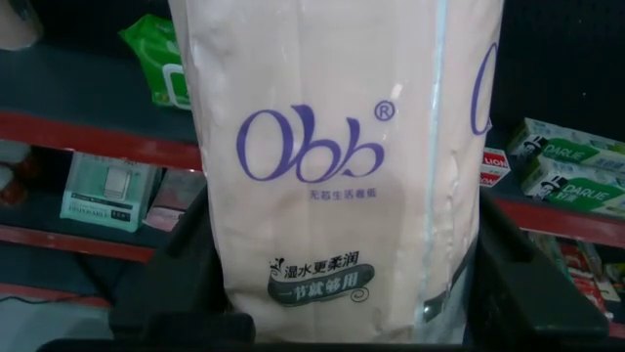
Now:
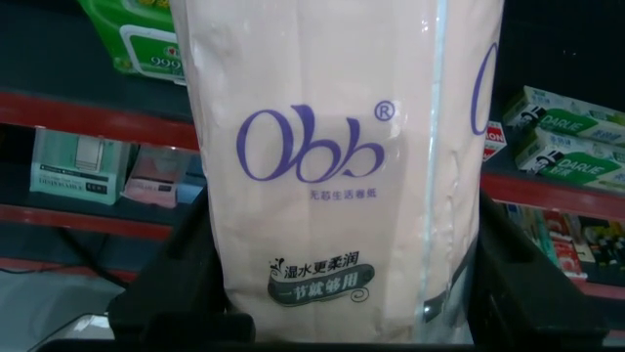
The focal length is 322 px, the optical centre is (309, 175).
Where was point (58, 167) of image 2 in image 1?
[87, 195]
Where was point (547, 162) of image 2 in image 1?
[552, 188]
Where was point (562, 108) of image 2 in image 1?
[562, 137]
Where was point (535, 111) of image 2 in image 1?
[537, 141]
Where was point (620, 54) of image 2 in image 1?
[618, 91]
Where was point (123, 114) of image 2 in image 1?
[158, 141]
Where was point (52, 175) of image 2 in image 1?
[81, 203]
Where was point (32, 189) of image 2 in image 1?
[62, 216]
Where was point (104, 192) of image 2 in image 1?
[128, 219]
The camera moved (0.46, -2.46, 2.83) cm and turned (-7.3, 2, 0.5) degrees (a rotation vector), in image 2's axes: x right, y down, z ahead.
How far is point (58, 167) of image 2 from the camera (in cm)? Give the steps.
Same point in image 1: (87, 195)
Lens distortion: small
With the camera's turn undone = (87, 195) rotated by (7.3, -2, -0.5) degrees = (70, 156)
Parallax in x = 70 - 58 = 12 px
Pixels from centre = 70 - 309 = -239 px
Depth = (focal length · move right - pixels from centre · move ahead) / parallax = (322 · 0.46 - (-239) · 2.83) / 12 = (148.12 - (-676.37)) / 12 = 824.49 / 12 = 68.7 cm
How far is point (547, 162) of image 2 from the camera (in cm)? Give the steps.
Same point in image 1: (552, 188)
Lens distortion: small
With the camera's turn undone = (552, 188) rotated by (7.3, -2, -0.5) degrees = (535, 145)
Parallax in y = 145 - 162 = -17 px
Pixels from centre = 145 - 175 = -30 px
Depth = (focal length · move down - pixels from centre · move ahead) / parallax = (322 · (-2.46) - (-30) · 2.83) / (-17) = (-792.12 - (-84.9)) / (-17) = -707.22 / (-17) = 41.6 cm
